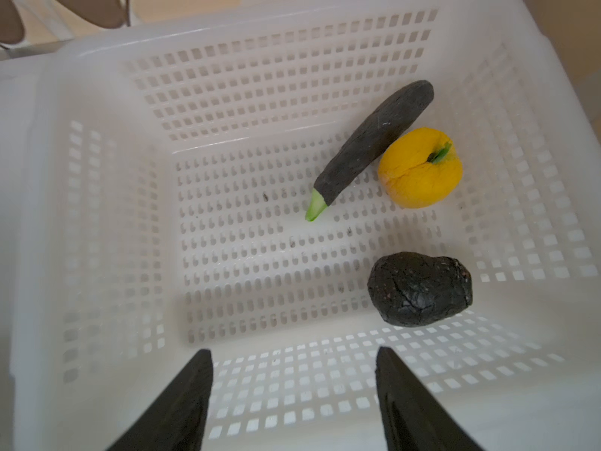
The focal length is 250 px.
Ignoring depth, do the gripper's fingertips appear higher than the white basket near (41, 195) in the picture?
no
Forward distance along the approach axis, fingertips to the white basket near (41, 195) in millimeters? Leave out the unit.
83
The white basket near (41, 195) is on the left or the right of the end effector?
left
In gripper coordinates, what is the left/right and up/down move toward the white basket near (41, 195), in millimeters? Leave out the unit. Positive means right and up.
[-153, 30]
